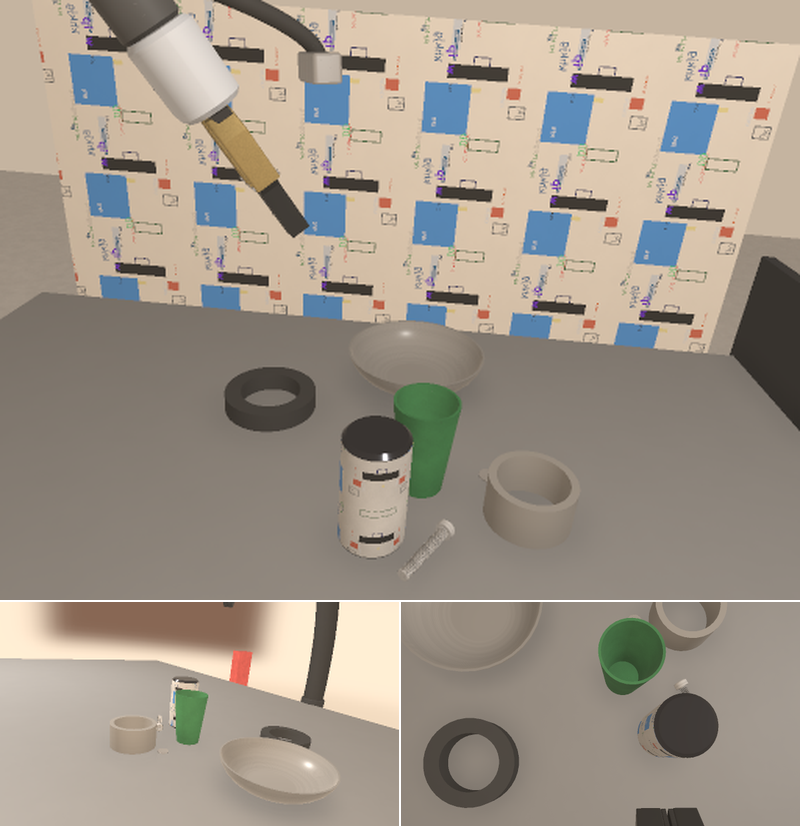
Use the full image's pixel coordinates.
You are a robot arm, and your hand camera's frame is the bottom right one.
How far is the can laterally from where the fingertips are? 2.0 inches right to line up with the can.
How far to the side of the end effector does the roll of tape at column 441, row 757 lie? Approximately 9.3 inches left.
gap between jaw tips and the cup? My estimate: 12.4 inches.
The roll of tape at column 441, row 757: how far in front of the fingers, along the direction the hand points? Roughly 9.3 inches ahead of the tips.
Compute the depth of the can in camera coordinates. Around 11.6 inches.
